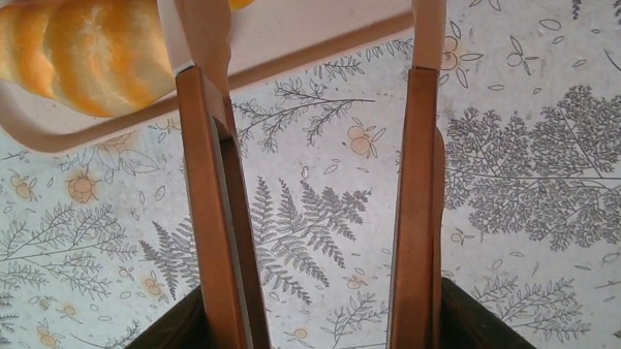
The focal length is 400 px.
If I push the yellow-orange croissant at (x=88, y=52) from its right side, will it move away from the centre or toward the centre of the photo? Away from the centre
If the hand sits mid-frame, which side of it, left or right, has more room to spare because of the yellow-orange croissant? Right
